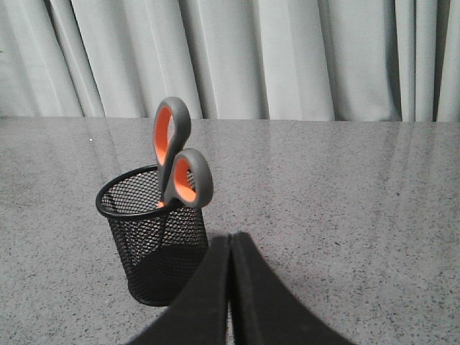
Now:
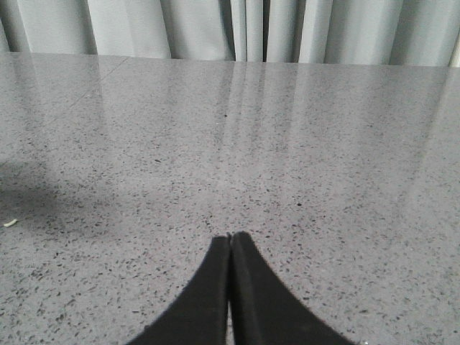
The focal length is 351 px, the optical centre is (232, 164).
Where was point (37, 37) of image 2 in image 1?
[224, 107]
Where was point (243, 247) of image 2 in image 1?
on the gripper
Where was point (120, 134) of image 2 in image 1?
[301, 211]
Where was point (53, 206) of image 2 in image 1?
hidden
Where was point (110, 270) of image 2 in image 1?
out of view
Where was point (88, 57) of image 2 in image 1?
[262, 123]
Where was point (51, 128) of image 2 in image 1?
[246, 201]
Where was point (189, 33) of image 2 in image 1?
[353, 95]
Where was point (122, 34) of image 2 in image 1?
[292, 102]
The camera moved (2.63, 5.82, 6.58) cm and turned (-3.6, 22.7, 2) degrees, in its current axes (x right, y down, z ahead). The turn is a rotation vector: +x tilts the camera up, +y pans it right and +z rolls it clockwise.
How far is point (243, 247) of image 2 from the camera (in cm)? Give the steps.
In image 1: it moves with the camera, so can't triangulate
Depth ≈ 10.1 cm
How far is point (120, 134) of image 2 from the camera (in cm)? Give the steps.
In image 1: (301, 211)
Lens distortion: small
Without the rotation = (301, 211) rotated by (3.6, -22.7, -2) degrees = (161, 188)
Disparity in y = 188 − 134 = 54 px
Pixels from centre = 188 − 164 = 24 px
Depth = (focal length × move down − pixels from centre × move ahead) ÷ disparity = (351 × 5.82 − 24 × 6.58) ÷ 54 = (2042.82 − 157.92) ÷ 54 = 1884.9 ÷ 54 = 34.9 cm
